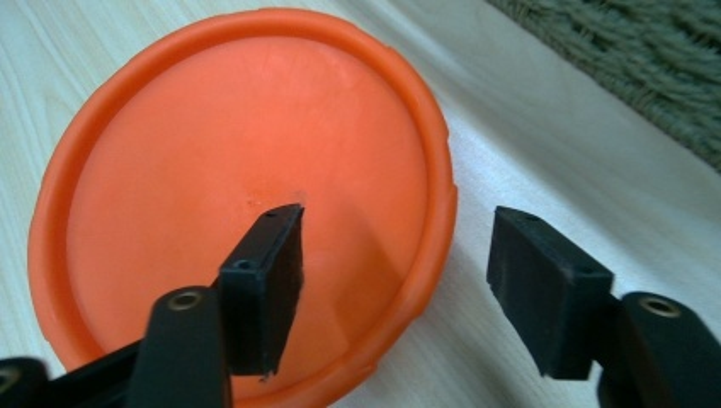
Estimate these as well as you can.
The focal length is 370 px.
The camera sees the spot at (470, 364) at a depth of 4.5 in.
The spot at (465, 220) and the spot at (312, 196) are 2.2 in apart.
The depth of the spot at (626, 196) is 4.8 in.
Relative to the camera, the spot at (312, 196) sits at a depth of 5.3 in.
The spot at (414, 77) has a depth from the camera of 4.9 in.
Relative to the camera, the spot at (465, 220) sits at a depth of 5.1 in.
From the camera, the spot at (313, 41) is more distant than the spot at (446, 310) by 0.9 in.
